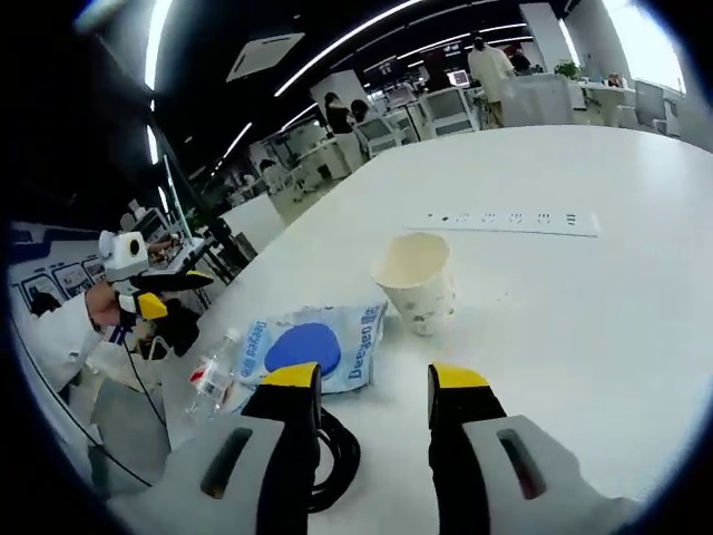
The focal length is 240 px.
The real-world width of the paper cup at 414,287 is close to 5.3 cm.
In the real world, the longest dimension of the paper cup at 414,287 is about 9.2 cm.
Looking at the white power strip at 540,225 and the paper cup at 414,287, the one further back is the white power strip.
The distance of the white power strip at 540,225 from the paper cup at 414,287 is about 22.1 cm.
